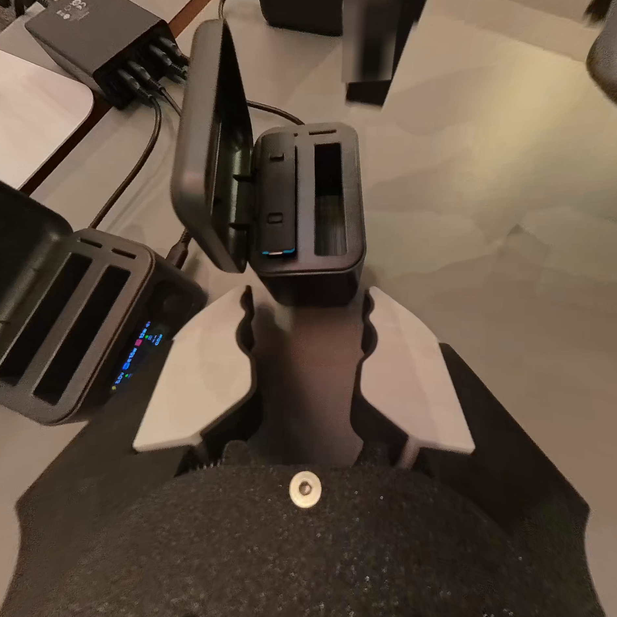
### The open charger at pixel column 310, row 211 and the surface at column 574, row 297: which of them is farther from the lens?
the surface at column 574, row 297

### The surface at column 454, row 442 and the surface at column 316, row 59: which of them is farther from the lens?
the surface at column 316, row 59

### The surface at column 157, row 98 and the surface at column 566, row 375: which of them is farther from the lens?
the surface at column 157, row 98

### Using depth, how far is the surface at column 567, row 286 from the open charger at pixel column 310, row 211 in metres?
0.14 m

### depth of the surface at column 567, row 286
Report lengths in metres.
0.14 m

